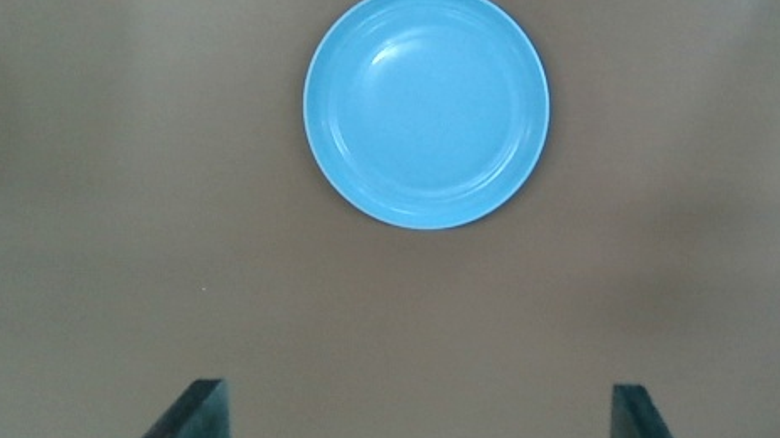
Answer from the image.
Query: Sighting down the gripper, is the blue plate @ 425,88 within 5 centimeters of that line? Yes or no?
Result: no
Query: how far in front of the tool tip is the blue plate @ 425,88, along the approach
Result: approximately 39.2 centimeters
